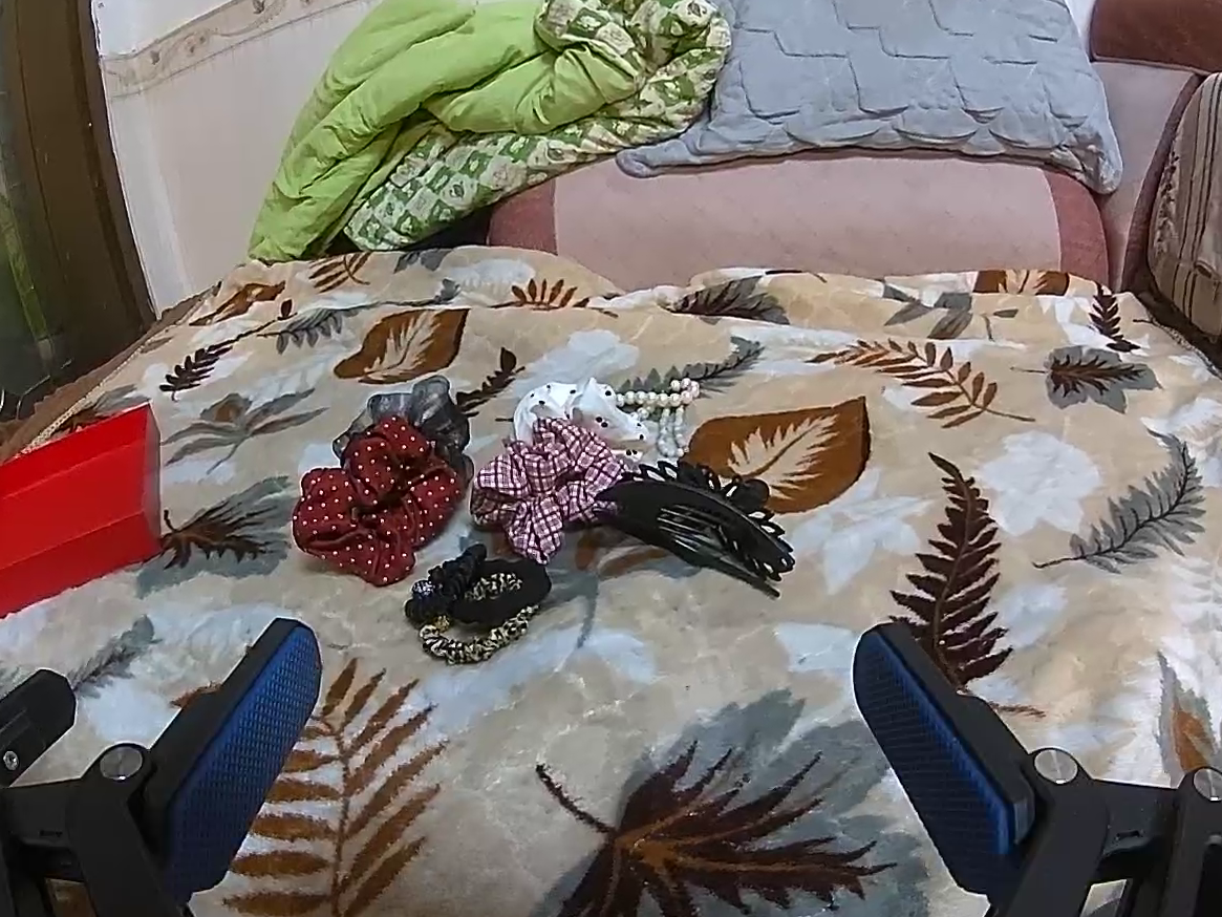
Any idea how wide the pink striped scrunchie is in m? Digits only.
0.078
Which is closer to the camera if you compare the pink striped scrunchie and the red tray?
pink striped scrunchie
